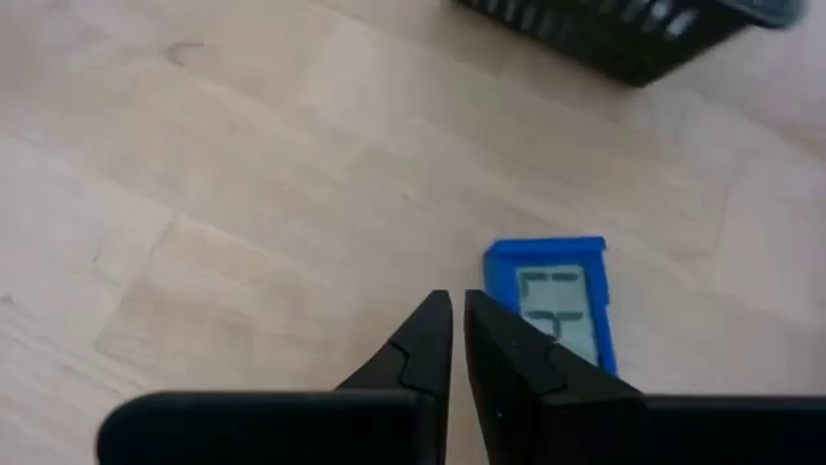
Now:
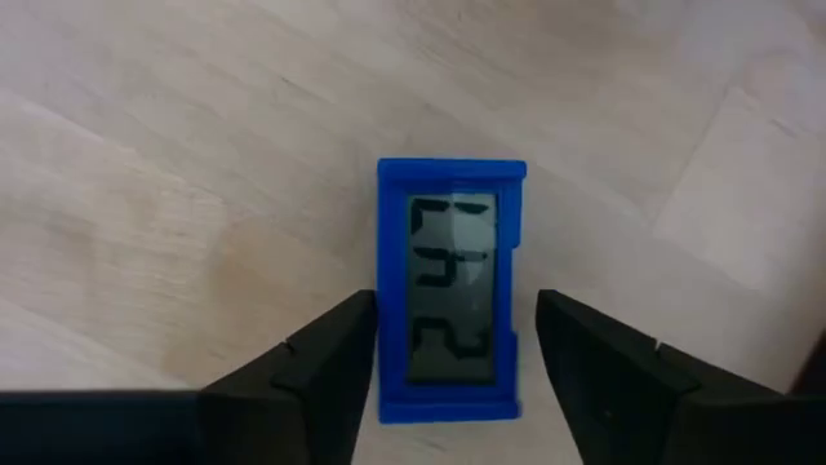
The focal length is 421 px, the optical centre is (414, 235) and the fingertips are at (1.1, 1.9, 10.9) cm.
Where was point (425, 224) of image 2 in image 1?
[531, 291]
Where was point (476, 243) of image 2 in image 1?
[574, 304]
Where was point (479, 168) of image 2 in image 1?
[569, 244]
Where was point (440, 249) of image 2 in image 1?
[547, 311]
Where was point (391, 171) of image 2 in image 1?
[504, 249]
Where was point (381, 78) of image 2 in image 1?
[477, 190]
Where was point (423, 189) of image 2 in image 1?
[528, 263]
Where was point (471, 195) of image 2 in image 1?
[565, 267]
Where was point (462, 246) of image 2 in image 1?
[563, 307]
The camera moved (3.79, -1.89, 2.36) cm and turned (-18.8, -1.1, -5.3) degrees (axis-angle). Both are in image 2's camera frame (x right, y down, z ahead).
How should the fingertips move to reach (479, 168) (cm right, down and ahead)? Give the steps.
In image 1: (569, 244)
Lens distortion: small
Corrected for the turn = (569, 244) rotated by (18.8, 1.1, 5.3) degrees = (590, 117)
Disparity in x = 590 - 479 = 111 px
Pixels from centre = 590 - 414 = 176 px
Depth = (focal length * move right - pixels from centre * move ahead) / disparity = (421 * 3.79 - 176 * 2.36) / 111 = (1595.59 - 415.36) / 111 = 1180.23 / 111 = 10.6 cm
Right of the camera = (x - centre x) * depth / focal length = (479 - 414) * 10.6 / 421 = 1.6 cm
Down from the camera = (y - centre y) * depth / focal length = (168 - 235) * 10.6 / 421 = -1.7 cm
Offset = (right, down, depth) - fingertips = (1.6, -1.7, 10.6) - (1.1, 1.9, 10.9) = (0.5, -3.6, -0.3) cm
Between the fingers? no
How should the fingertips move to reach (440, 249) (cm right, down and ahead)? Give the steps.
In image 1: (547, 311)
Lens distortion: small
Corrected for the turn = (547, 311) rotated by (18.8, 1.1, 5.3) degrees = (554, 184)
Disparity in x = 554 - 440 = 114 px
Pixels from centre = 554 - 414 = 140 px
Depth = (focal length * move right - pixels from centre * move ahead) / disparity = (421 * 3.79 - 140 * 2.36) / 114 = (1595.59 - 330.4) / 114 = 1265.19 / 114 = 11.1 cm
Right of the camera = (x - centre x) * depth / focal length = (440 - 414) * 11.1 / 421 = 0.7 cm
Down from the camera = (y - centre y) * depth / focal length = (249 - 235) * 11.1 / 421 = 0.4 cm
Offset = (right, down, depth) - fingertips = (0.7, 0.4, 11.1) - (1.1, 1.9, 10.9) = (-0.4, -1.5, 0.2) cm
Between the fingers? maybe
